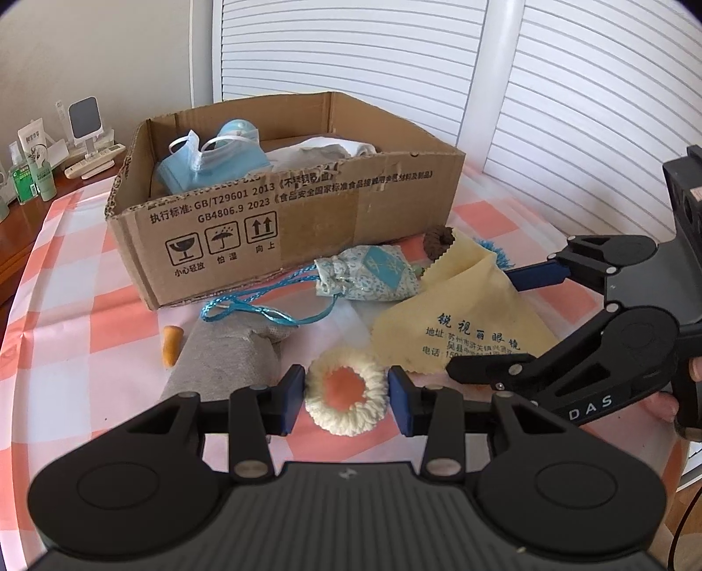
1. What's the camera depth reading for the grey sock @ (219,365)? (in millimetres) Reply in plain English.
About 151 mm.
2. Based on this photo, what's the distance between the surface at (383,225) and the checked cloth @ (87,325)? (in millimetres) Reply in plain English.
Estimated: 228 mm.
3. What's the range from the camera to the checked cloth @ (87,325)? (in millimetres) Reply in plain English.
About 174 mm from the camera.
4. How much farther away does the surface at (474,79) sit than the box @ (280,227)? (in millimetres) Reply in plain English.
Something like 162 mm.
